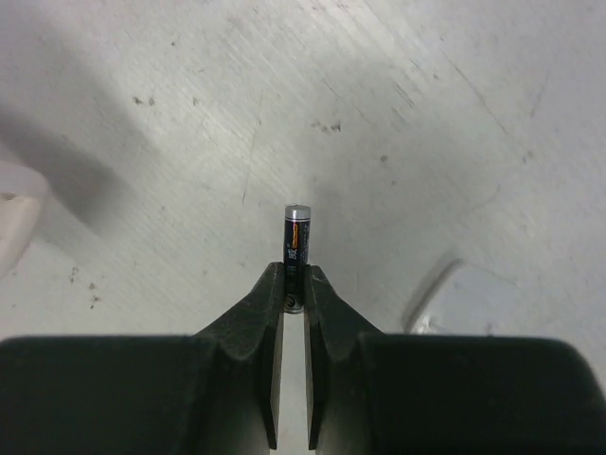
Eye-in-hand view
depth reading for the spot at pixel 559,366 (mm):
32
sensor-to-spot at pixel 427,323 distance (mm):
180
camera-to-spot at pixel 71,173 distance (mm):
174
